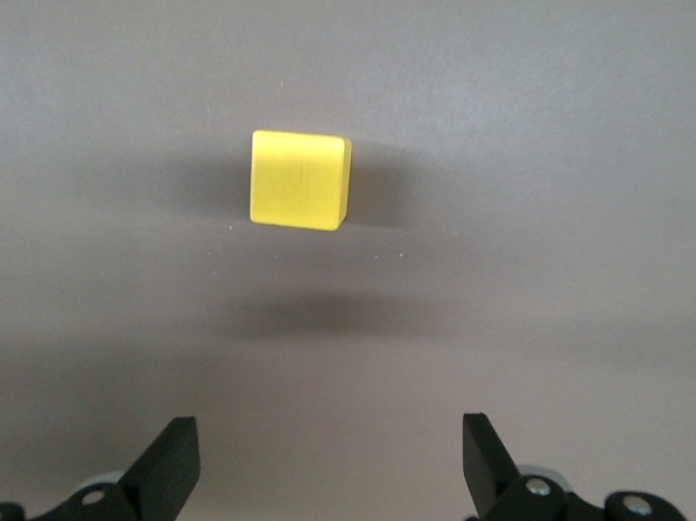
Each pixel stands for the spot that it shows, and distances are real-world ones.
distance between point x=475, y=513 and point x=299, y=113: 0.318 metres
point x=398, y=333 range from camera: 0.310 metres
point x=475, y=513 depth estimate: 0.340 metres
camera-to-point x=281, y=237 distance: 0.301 metres
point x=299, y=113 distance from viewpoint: 0.282 metres
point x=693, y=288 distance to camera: 0.283 metres
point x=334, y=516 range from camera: 0.351 metres
